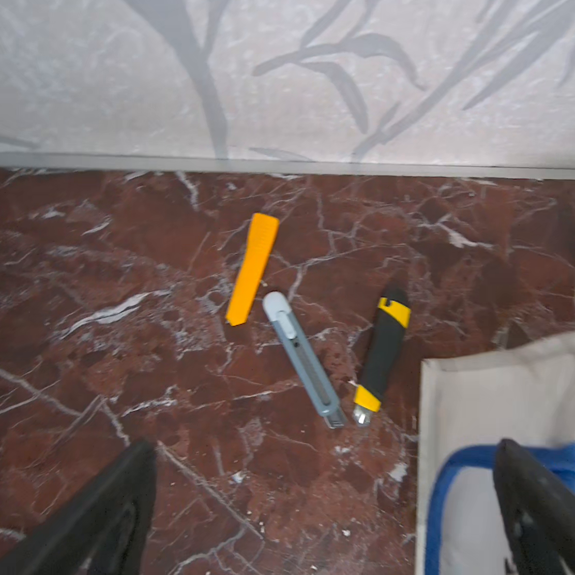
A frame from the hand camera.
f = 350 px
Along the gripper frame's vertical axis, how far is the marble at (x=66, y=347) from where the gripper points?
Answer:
down 16.7 cm
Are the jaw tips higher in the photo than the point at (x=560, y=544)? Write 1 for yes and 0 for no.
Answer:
1
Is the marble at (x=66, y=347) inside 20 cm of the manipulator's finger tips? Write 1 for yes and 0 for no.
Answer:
0
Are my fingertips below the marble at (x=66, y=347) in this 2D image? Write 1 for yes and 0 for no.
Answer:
1
